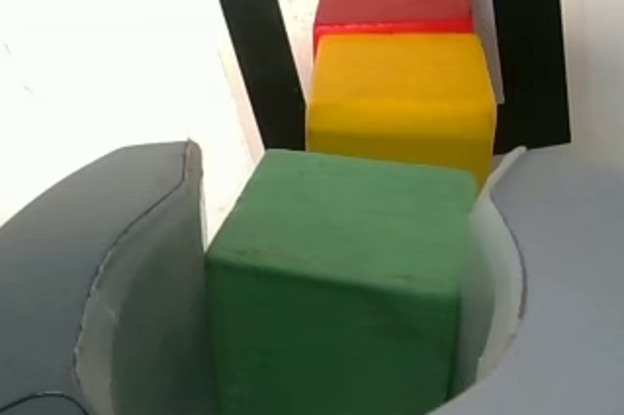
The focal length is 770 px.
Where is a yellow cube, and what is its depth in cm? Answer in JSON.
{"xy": [394, 96], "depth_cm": 16.7}
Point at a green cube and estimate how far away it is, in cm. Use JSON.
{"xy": [304, 273], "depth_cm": 11.0}
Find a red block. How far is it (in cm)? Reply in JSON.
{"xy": [411, 2], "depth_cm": 20.2}
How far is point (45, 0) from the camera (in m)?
0.25
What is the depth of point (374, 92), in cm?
16.9
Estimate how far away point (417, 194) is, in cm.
12.4
